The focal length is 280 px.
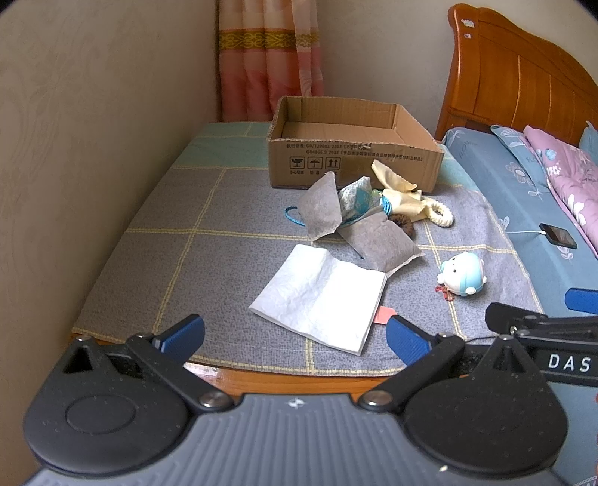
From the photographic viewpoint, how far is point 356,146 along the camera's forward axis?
347 mm

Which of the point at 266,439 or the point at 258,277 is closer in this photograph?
the point at 266,439

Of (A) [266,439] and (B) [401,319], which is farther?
(B) [401,319]

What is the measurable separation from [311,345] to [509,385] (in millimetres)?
196

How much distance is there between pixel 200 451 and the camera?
0.042m

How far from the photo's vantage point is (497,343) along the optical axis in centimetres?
7.6

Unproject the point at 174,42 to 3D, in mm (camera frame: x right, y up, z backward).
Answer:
(-245, 424, -401)

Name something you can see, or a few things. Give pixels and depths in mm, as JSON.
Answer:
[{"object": "white tissue", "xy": [321, 297], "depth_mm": 267}]

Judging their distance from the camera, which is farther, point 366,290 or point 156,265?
point 156,265

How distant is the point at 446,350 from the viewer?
0.264ft

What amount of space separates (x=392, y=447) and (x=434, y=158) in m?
0.398

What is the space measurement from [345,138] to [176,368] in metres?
0.516

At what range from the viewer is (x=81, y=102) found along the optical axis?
0.708 ft

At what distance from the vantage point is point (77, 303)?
9.63 inches

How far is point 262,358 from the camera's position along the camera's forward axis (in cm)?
22.6

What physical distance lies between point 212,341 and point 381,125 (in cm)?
55.0

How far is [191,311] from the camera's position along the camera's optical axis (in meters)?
0.256

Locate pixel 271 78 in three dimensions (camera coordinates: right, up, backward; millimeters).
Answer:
(-75, 525, -723)
